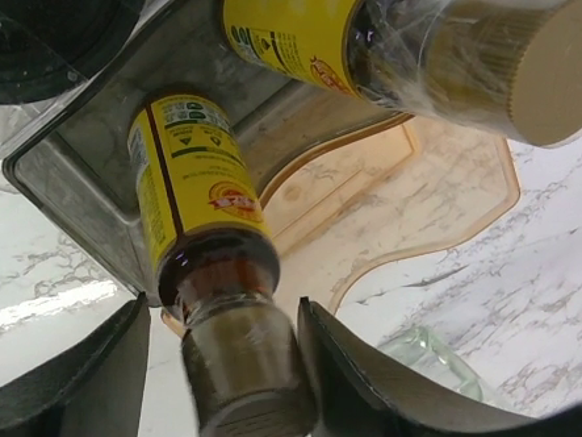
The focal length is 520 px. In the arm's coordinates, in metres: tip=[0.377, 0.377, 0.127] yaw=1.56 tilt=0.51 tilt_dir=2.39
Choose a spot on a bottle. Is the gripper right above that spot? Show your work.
Bottle: at (210, 249)
Where the gripper would land: (221, 312)
Error right in the picture ≈ -0.003 m
Error up in the picture ≈ 0.022 m
Picture right, in the arm's axes = (cos(yaw), sin(yaw)) = (cos(1.56), sin(1.56)) = (0.011, 1.000)
Picture up, in the arm's axes = (-sin(yaw), cos(yaw)) = (-1.000, 0.011)
Move = error right × picture right + error up × picture up = -0.003 × (0.011, 1.000) + 0.022 × (-1.000, 0.011) = (-0.022, -0.003) m
Goal = tip + move = (0.377, 0.377) + (-0.022, -0.003) = (0.355, 0.374) m
Distance to move = √((-0.022)² + (-0.003)²) = 0.022 m
Lined up (within 0.02 m)? 0.022 ≥ 0.02, so no
